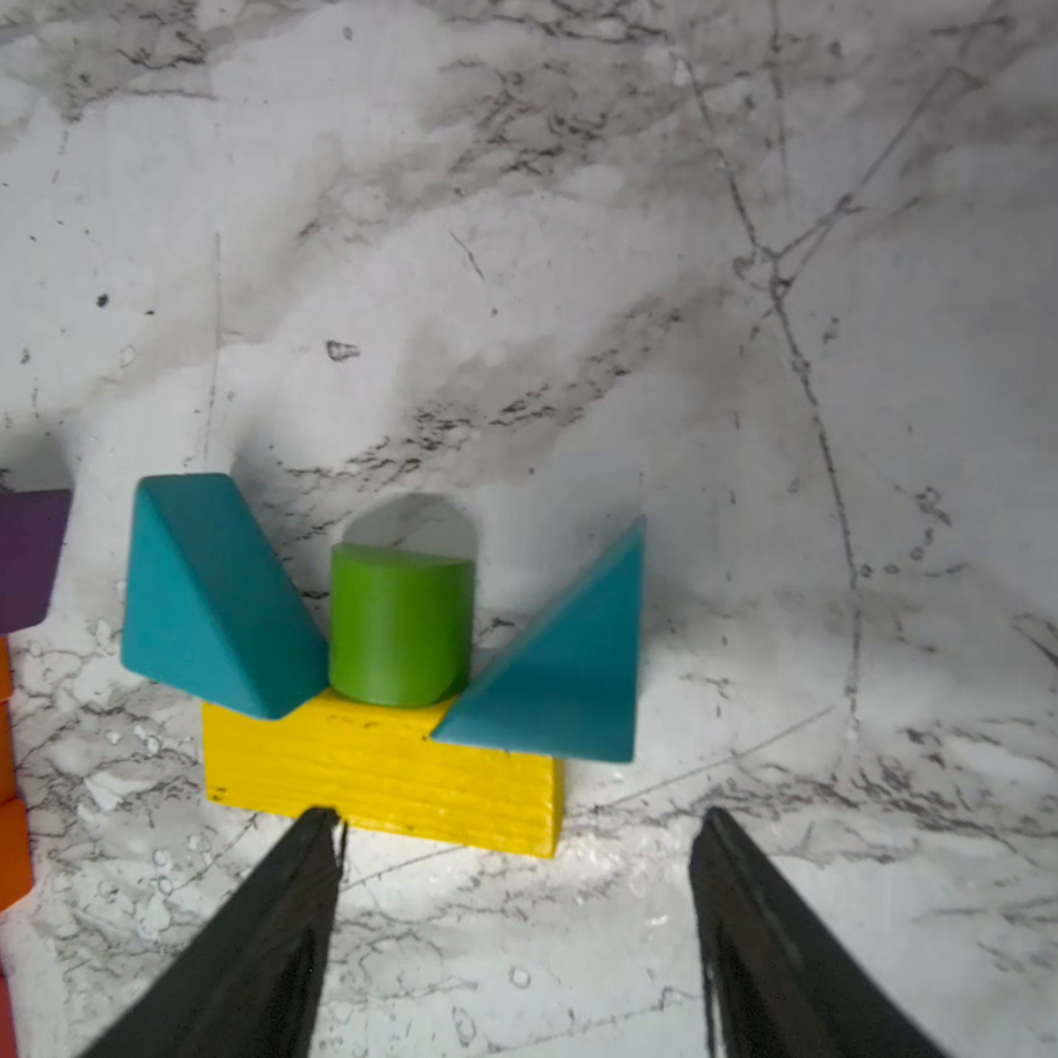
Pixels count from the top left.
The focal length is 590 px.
To spot the teal triangle at <224, 637> near the beginning of an edge-to-edge sweep of the photo, should the sweep begin at the right or left edge?
Left.
With x increasing to the right across the image, is the x-coordinate of the teal triangle at <224, 637> less than that of the green cylinder at <400, 592>?
Yes.
